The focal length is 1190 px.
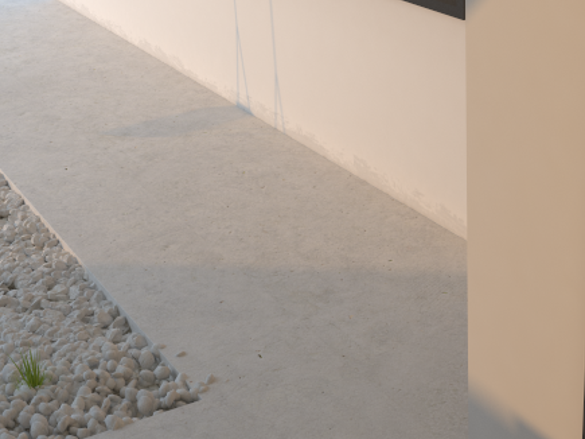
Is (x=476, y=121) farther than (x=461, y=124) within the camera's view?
No

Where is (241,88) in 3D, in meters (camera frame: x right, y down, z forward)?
(-0.22, -0.56, 5.04)

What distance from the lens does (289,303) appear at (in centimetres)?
347

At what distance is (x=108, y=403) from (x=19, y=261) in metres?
1.02

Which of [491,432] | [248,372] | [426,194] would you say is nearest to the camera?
[491,432]

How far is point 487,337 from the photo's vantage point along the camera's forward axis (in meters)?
2.24

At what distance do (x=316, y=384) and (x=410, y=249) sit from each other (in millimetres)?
812

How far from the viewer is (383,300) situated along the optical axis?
3.45 meters

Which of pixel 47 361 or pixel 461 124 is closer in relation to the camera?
pixel 47 361

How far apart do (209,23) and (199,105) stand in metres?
0.36

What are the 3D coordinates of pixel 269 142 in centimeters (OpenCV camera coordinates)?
(-9, -31, 470)

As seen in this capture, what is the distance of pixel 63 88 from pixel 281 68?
138 cm

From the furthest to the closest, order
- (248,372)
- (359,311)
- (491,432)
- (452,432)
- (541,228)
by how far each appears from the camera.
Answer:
(359,311)
(248,372)
(452,432)
(491,432)
(541,228)

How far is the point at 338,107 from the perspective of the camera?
14.1ft

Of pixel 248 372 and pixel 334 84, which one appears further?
pixel 334 84

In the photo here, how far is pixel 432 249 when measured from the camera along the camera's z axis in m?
3.73

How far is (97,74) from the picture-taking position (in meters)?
5.70

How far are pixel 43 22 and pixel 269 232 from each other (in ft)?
10.9

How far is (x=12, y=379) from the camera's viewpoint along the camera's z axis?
3173 millimetres

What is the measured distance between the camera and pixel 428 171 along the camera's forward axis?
3871 millimetres

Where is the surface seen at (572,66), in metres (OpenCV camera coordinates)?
(0.42, -0.23, 1.83)

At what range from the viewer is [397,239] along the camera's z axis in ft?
12.5

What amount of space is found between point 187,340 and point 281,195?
1.01 metres
